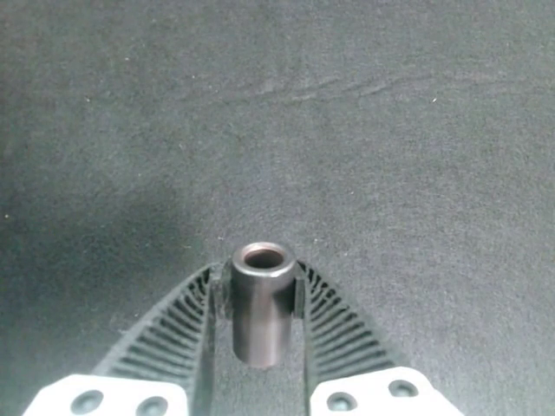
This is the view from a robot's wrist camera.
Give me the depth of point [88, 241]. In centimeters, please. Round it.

18 centimeters

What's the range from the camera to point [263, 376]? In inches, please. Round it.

7 inches

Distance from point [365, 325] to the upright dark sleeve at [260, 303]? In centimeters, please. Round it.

3 centimeters

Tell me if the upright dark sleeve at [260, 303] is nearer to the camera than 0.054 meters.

No

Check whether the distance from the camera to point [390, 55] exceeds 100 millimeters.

Yes

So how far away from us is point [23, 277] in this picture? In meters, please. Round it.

0.17 meters

